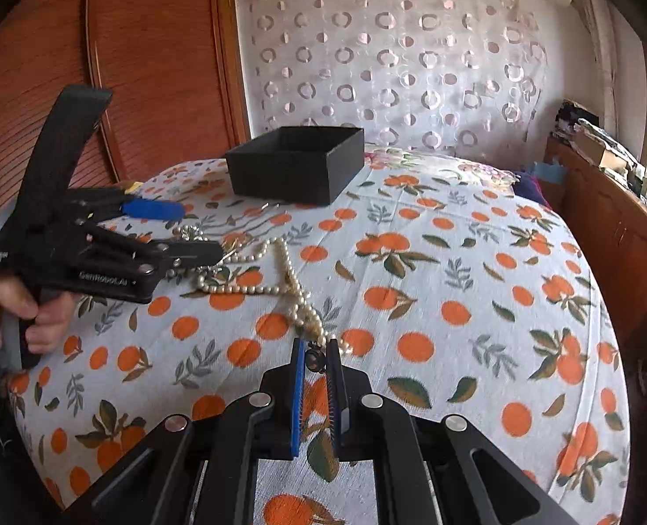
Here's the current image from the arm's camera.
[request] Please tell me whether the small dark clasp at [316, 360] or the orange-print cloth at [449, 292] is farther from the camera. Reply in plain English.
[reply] It's the orange-print cloth.
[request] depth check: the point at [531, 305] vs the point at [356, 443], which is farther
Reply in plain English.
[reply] The point at [531, 305] is more distant.
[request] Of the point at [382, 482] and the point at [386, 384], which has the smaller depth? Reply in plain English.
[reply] The nearer one is the point at [382, 482].
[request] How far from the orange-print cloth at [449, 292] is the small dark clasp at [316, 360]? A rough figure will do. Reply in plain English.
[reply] Somewhere around 0.11 m.
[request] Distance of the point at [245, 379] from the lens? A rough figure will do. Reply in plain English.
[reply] It's roughly 0.13 m from the lens.
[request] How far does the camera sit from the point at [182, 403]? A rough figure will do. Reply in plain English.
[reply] Estimated at 0.12 m.
